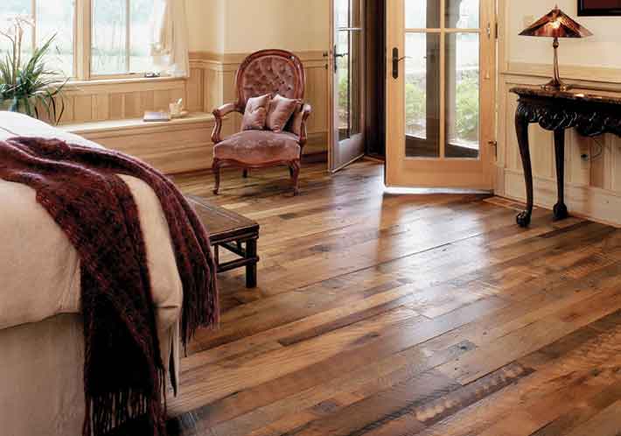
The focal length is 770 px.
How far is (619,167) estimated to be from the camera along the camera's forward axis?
458 centimetres

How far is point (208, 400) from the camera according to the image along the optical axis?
8.31ft

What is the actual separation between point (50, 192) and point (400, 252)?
242 centimetres

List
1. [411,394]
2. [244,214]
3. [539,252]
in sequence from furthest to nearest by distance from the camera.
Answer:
[244,214], [539,252], [411,394]

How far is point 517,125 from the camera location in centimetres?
458

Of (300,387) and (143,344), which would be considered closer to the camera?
(143,344)

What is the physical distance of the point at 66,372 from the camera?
2129 mm

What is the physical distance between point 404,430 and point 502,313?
3.63 ft

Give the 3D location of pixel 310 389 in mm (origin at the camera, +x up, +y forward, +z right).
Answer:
(-578, 2611, -1)

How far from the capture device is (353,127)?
21.8 ft

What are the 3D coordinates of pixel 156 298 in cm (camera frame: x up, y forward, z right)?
(-22, 212, -42)

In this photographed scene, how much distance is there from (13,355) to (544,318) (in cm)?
213

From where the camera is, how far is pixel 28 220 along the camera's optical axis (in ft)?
6.46

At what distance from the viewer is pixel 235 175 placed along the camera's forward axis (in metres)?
6.12

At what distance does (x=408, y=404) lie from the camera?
2504mm

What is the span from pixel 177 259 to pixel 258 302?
1.28 meters

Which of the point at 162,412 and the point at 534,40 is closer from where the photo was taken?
the point at 162,412

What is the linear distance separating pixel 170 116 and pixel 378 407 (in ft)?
14.0

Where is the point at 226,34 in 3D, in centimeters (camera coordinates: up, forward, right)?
(150, 633, -68)

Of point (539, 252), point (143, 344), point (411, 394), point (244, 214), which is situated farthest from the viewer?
point (244, 214)

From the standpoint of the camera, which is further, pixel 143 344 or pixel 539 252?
pixel 539 252

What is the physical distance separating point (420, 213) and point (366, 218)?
38cm

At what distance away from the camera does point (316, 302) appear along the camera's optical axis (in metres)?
3.42
